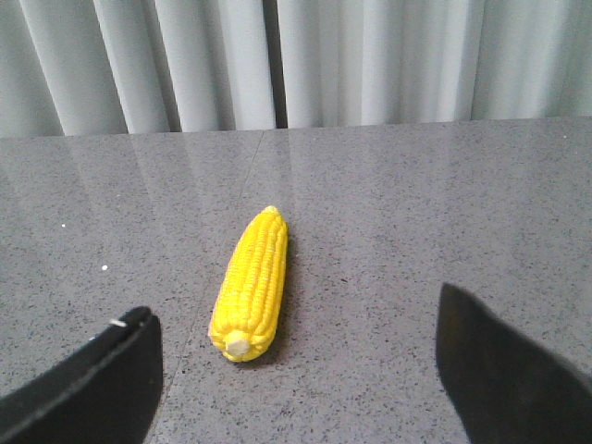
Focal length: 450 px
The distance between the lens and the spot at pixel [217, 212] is 0.517 metres.
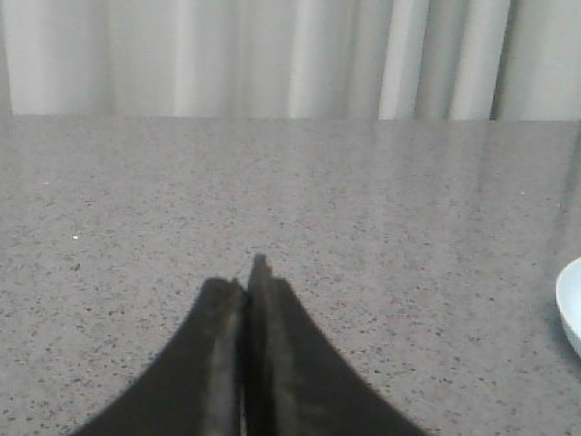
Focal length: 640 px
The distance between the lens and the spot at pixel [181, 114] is 0.716 metres.
